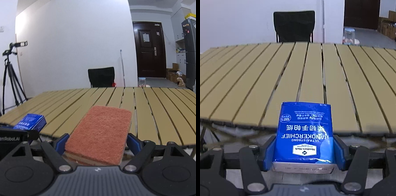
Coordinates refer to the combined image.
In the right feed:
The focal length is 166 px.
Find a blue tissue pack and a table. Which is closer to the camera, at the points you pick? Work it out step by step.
Blue tissue pack: pixel (304, 131), depth: about 14.3 cm
Table: pixel (261, 83), depth: about 41.5 cm
Compare the depths: 14.3 < 41.5
Closer: blue tissue pack
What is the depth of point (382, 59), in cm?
57.1
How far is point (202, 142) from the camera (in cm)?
46.9
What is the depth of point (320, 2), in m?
1.589
